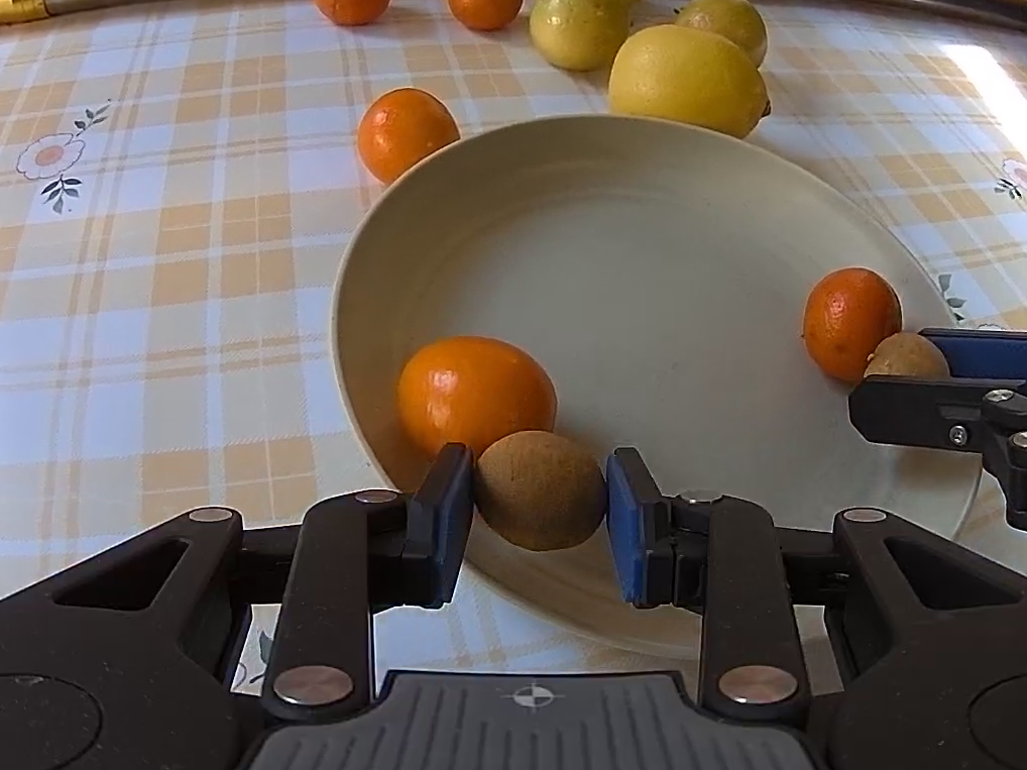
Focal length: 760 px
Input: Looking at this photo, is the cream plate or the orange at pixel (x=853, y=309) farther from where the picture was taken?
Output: the cream plate
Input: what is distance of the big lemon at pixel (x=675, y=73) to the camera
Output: around 27.7 cm
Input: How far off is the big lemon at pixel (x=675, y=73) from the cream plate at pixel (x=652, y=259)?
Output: around 7.6 cm
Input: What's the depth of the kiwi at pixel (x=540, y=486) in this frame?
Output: around 13.5 cm
